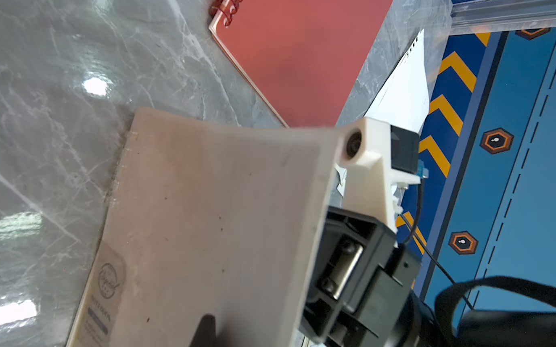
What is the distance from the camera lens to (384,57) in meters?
0.39

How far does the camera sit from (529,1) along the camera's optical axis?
1.817 ft

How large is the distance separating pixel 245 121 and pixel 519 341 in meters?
0.21

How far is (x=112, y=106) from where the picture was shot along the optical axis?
0.14 metres

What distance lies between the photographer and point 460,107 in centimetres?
63.3

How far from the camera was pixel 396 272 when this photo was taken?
16.5cm

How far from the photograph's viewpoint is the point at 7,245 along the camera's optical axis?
0.12m

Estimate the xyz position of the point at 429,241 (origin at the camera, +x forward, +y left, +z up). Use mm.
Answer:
(658, -322, -140)

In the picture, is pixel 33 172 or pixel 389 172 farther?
pixel 389 172

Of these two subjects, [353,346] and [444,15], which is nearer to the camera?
[353,346]

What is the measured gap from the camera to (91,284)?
150mm

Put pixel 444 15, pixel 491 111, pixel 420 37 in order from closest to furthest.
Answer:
pixel 420 37
pixel 444 15
pixel 491 111

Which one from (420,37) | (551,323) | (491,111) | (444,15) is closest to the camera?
(551,323)

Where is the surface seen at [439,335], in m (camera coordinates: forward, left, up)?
(0.201, -0.105, -0.102)

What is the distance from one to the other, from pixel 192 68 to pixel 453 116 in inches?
24.62

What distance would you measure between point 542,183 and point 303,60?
1.769 ft

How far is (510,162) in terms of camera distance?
0.59 m

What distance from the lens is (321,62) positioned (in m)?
0.28

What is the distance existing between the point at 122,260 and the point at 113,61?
10.4cm

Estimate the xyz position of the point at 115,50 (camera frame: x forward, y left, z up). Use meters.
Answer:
(0.137, 0.090, 0.063)

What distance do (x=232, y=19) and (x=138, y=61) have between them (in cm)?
7.4

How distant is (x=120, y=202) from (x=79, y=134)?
42 millimetres

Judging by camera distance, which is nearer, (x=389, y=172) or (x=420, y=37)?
(x=389, y=172)
